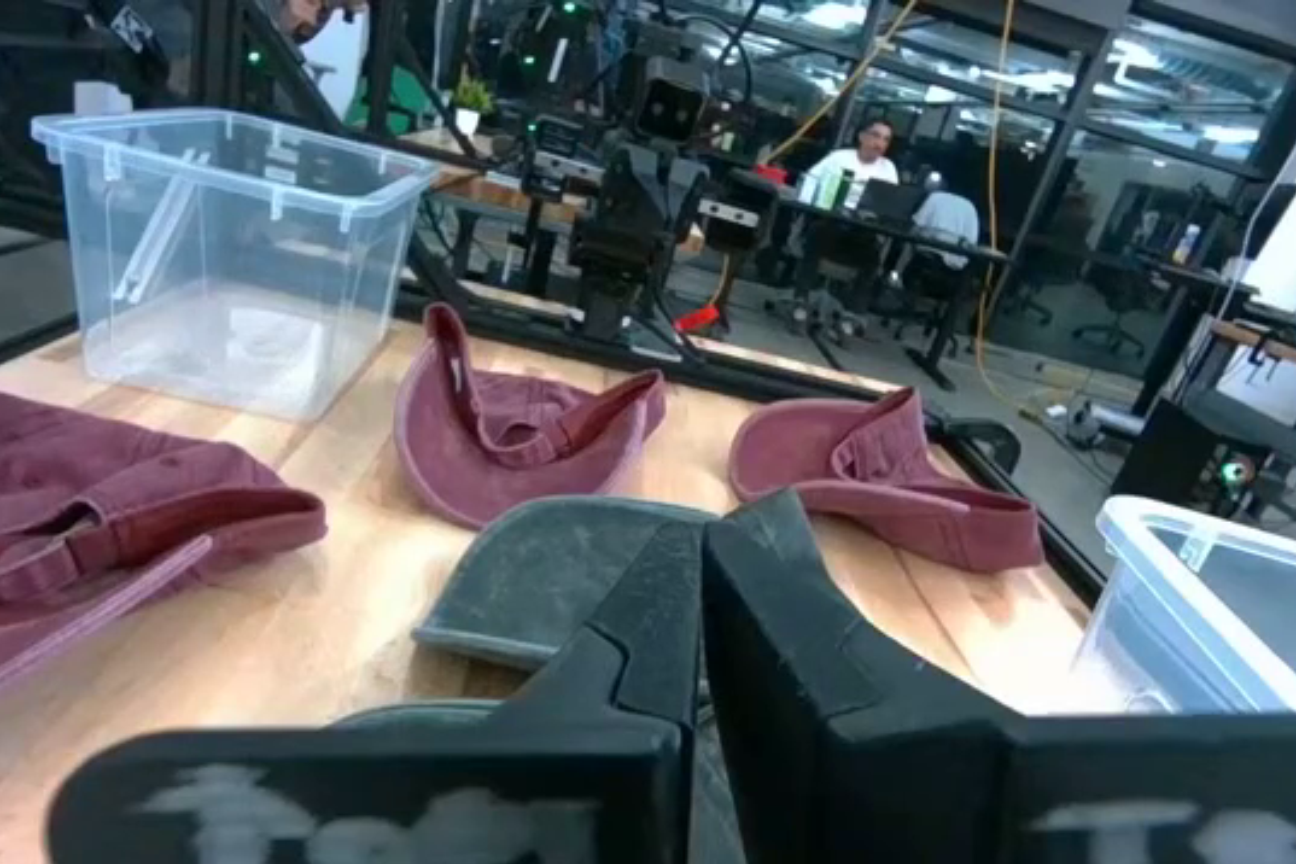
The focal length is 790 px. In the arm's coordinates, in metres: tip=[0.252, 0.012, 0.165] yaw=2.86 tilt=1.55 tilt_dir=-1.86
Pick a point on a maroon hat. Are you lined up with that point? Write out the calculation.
Maroon hat: at (510, 438)
Going straight down, the gripper lands: below the image
Offset right in the image ≈ -0.065 m
Offset up in the image ≈ 0.393 m
Image right, in the arm's axes = (cos(yaw), sin(yaw)) = (cos(2.86), sin(2.86)) = (-0.961, 0.278)
Image up, in the arm's axes = (-sin(yaw), cos(yaw)) = (-0.278, -0.961)
Move = offset right × image right + offset up × image up = -0.065 × (-0.961, 0.278) + 0.393 × (-0.278, -0.961) = (-0.047, -0.396) m
Target = tip + move = (0.252, 0.012) + (-0.047, -0.396) = (0.205, -0.384) m
Distance to move = √((-0.047)² + (-0.396)²) = 0.399 m
Lined up (within 0.02 m)? 0.399 ≥ 0.02, so no
